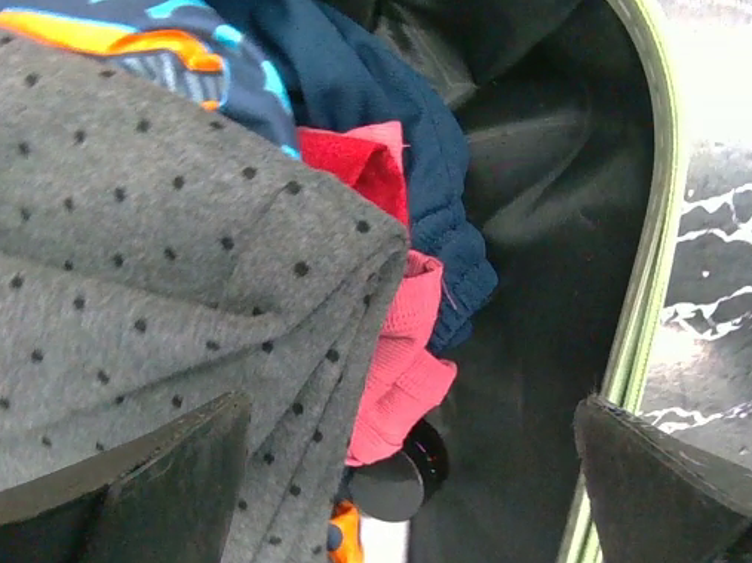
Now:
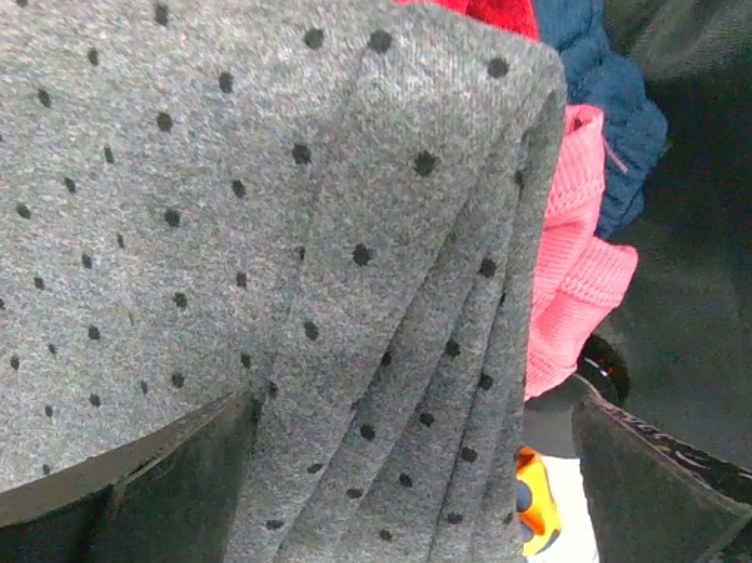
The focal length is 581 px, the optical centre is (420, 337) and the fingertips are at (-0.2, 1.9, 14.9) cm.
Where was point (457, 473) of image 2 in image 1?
[284, 504]
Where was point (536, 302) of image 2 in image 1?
[374, 389]
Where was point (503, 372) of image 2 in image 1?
[331, 431]
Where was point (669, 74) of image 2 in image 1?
[509, 245]
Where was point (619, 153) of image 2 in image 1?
[454, 295]
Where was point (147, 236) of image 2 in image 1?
[98, 268]
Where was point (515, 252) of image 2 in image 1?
[354, 348]
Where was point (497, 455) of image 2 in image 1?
[317, 496]
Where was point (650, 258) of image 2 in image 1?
[471, 373]
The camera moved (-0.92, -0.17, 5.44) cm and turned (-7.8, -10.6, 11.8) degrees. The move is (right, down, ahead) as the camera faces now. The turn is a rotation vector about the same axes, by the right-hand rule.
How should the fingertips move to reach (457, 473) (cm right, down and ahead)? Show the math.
Same point in image 1: (284, 504)
Lens distortion: small
Without the rotation = (284, 504) rotated by (7.8, 10.6, -11.8) degrees = (423, 431)
Shift in y = 431 - 473 = -42 px
Pixels from centre = 431 - 337 = 94 px
Depth = (focal length * move down - pixels from centre * move ahead) / shift = (581 * (-0.17) - 94 * 5.44) / (-42) = (-98.77 - 511.36) / (-42) = -610.13 / (-42) = 14.5 cm
Right of the camera = (x - centre x) * depth / focal length = (457 - 420) * 14.5 / 581 = 0.9 cm
Down from the camera = (y - centre y) * depth / focal length = (473 - 337) * 14.5 / 581 = 3.4 cm
Offset = (right, down, depth) - fingertips = (0.9, 3.4, 14.5) - (-0.2, 1.9, 14.9) = (1.1, 1.5, -0.4) cm
Between the fingers? yes
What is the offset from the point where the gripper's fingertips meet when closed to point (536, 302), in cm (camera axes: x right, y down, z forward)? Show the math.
Same point in image 1: (374, 389)
Lens distortion: small
Without the rotation = (374, 389) rotated by (7.8, 10.6, -11.8) degrees = (485, 307)
Shift in x = 485 - 536 = -51 px
Pixels from centre = 485 - 420 = 65 px
Depth = (focal length * move right - pixels from centre * move ahead) / shift = (581 * (-0.92) - 65 * 5.44) / (-51) = (-534.52 - 353.6) / (-51) = -888.12 / (-51) = 17.4 cm
Right of the camera = (x - centre x) * depth / focal length = (536 - 420) * 17.4 / 581 = 3.5 cm
Down from the camera = (y - centre y) * depth / focal length = (302 - 337) * 17.4 / 581 = -1.0 cm
Offset = (right, down, depth) - fingertips = (3.5, -1.0, 17.4) - (-0.2, 1.9, 14.9) = (3.7, -2.9, 2.5) cm
Between the fingers? no
